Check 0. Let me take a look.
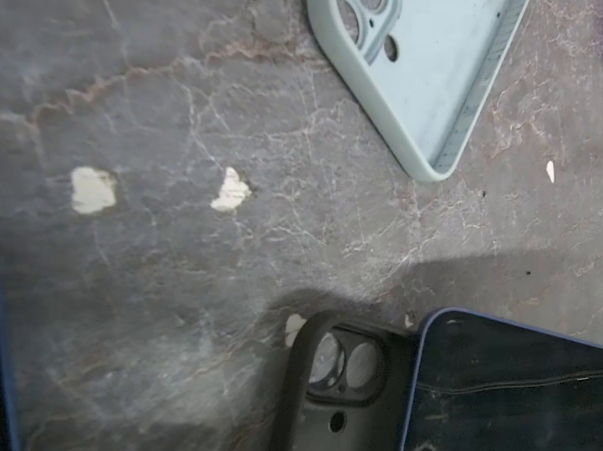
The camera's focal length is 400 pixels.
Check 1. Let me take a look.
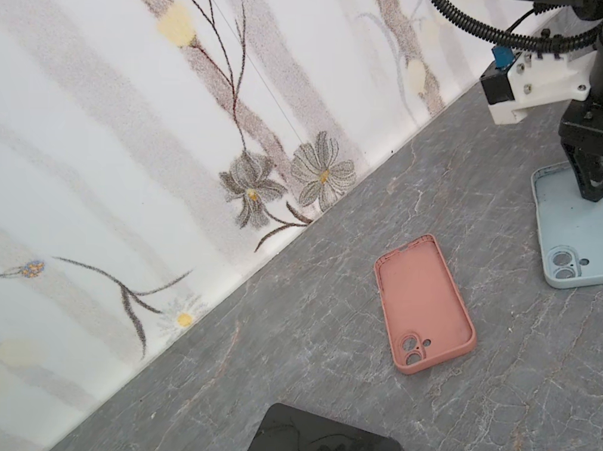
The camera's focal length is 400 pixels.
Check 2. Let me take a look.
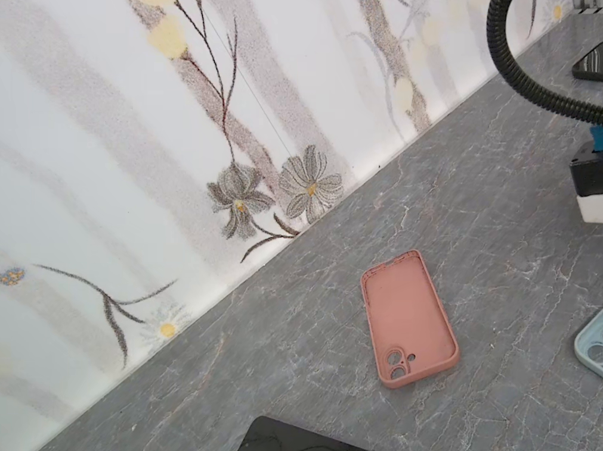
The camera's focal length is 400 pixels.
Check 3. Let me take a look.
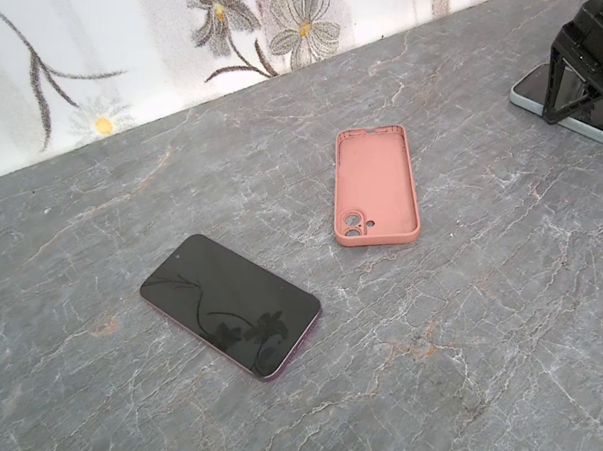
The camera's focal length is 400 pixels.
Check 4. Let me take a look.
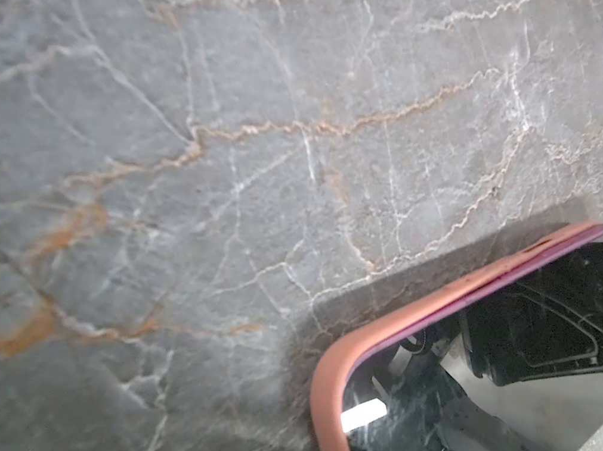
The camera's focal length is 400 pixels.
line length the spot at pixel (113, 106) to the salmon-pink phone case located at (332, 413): 3 in
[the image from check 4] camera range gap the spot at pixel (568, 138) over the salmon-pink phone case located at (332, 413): 3 in
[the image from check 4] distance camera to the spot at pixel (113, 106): 3 in
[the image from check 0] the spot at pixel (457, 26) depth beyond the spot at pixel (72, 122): 3 in
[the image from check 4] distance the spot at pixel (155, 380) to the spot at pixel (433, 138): 4 in
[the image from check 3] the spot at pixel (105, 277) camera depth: 15 in
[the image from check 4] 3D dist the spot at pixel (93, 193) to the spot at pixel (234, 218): 1 in
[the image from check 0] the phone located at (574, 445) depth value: 5 in
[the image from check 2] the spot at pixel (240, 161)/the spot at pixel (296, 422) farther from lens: the spot at pixel (240, 161)
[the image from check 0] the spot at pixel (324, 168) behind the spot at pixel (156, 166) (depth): 1 in
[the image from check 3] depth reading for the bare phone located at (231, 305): 13 in
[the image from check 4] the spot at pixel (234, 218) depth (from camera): 3 in
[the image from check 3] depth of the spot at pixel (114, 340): 13 in
